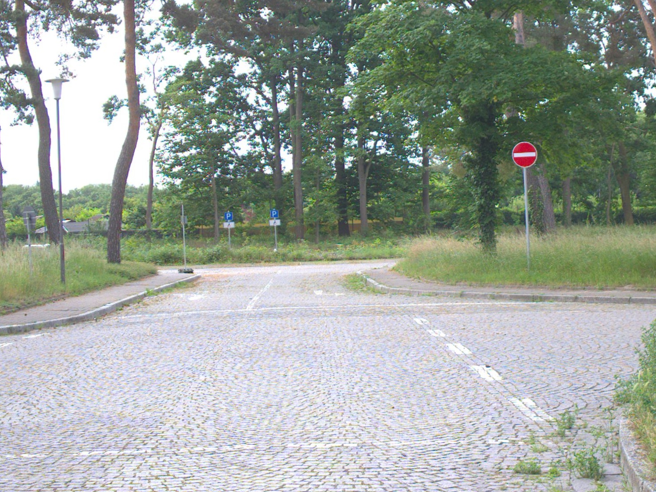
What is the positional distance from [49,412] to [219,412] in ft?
5.12

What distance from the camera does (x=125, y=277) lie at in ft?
150

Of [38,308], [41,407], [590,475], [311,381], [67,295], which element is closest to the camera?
[590,475]

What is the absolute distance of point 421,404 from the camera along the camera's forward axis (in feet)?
41.9

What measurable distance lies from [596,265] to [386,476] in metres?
24.6

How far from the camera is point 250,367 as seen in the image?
54.0 feet

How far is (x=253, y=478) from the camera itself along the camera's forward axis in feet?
29.9

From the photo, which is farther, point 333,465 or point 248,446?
point 248,446

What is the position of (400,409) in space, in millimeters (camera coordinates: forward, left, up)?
(12381, -598, -1335)

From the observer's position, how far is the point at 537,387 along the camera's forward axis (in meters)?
14.0

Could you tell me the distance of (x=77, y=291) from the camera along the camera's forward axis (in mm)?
36999

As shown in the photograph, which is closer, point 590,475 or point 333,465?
point 590,475

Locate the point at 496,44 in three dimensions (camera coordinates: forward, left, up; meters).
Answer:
(36.33, -4.08, 4.83)

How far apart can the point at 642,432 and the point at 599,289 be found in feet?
74.3

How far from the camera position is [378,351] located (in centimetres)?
1820

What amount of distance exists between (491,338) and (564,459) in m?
9.99

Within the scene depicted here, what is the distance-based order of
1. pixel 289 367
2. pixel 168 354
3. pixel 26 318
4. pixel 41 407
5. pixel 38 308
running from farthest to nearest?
pixel 38 308
pixel 26 318
pixel 168 354
pixel 289 367
pixel 41 407

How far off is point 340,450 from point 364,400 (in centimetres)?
286

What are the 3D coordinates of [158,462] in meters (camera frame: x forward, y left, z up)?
(9.92, 1.12, -1.42)

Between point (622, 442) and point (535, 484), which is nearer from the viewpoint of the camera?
point (535, 484)

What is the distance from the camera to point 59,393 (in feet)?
47.8

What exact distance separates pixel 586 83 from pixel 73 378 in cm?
2300

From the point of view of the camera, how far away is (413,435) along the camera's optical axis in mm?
10848
